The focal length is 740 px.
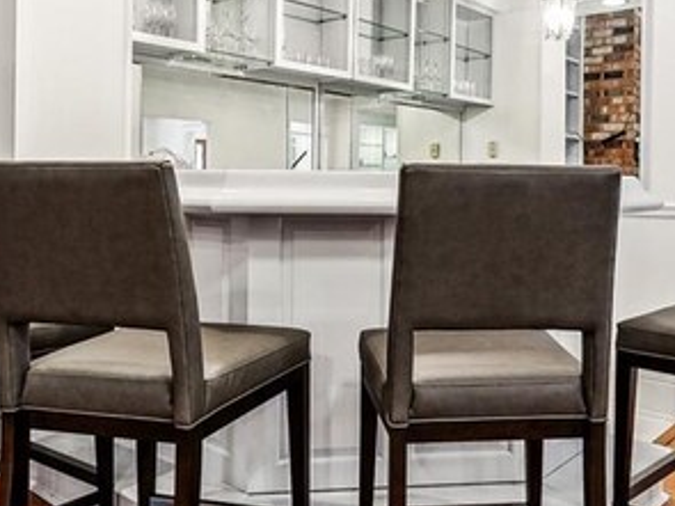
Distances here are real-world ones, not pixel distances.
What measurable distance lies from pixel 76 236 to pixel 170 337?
0.78ft

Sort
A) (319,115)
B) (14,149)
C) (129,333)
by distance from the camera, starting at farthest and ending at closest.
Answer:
1. (319,115)
2. (14,149)
3. (129,333)

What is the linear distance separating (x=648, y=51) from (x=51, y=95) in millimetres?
2376

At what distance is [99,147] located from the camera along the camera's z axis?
8.90 ft

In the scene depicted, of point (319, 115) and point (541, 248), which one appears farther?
point (319, 115)

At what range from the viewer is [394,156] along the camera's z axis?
5192 millimetres

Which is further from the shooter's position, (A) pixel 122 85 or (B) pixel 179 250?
(A) pixel 122 85

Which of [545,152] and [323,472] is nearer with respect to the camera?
[323,472]

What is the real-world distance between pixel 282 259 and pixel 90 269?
0.62m

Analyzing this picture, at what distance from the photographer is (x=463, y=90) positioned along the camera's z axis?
5178 millimetres

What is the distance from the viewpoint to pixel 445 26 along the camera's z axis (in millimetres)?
5005

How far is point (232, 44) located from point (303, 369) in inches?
97.7

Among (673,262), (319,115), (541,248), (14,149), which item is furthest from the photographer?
(319,115)

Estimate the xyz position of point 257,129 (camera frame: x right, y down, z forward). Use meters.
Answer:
(-0.44, -0.70, 4.19)

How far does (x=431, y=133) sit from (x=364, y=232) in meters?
3.72

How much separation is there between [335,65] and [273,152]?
0.62 meters

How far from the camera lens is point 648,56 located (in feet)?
9.95

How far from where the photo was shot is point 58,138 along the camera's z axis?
2600 millimetres

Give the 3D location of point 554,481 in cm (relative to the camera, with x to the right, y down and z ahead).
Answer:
(60, 62, 205)

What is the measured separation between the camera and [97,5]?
2.65 metres

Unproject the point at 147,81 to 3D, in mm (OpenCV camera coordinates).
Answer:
(-911, -839, 3623)

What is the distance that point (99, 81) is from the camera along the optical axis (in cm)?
269

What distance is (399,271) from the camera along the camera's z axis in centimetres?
130
